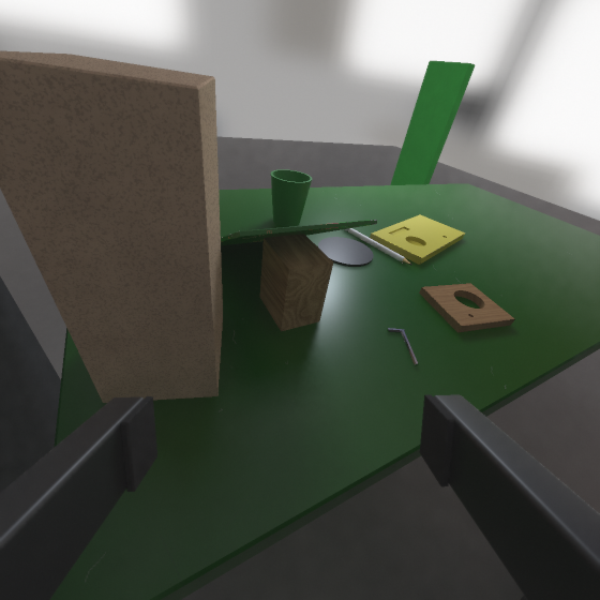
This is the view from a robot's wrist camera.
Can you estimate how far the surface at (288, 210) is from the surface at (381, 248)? 16.3 cm
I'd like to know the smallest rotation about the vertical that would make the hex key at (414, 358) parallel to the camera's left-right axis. 89°
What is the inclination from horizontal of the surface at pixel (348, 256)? 0°
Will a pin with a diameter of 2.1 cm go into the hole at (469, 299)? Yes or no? Yes
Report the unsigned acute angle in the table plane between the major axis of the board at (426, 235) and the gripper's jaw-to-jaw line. 43°
